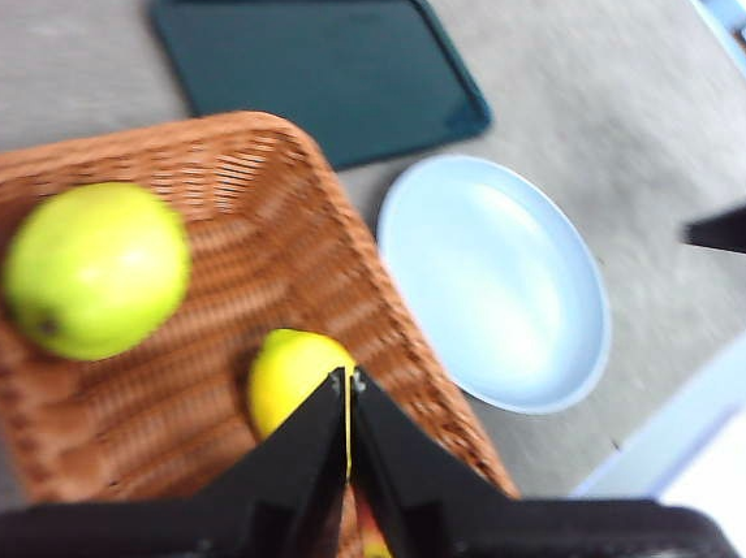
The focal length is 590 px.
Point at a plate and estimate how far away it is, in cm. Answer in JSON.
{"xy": [499, 280], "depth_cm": 45.8}
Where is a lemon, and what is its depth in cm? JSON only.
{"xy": [293, 363], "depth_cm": 28.9}
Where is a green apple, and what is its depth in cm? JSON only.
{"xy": [96, 267], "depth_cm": 24.5}
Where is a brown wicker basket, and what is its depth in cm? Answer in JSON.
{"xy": [139, 423], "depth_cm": 28.9}
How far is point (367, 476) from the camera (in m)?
0.099
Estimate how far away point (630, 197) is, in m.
0.586
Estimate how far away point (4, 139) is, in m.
0.334
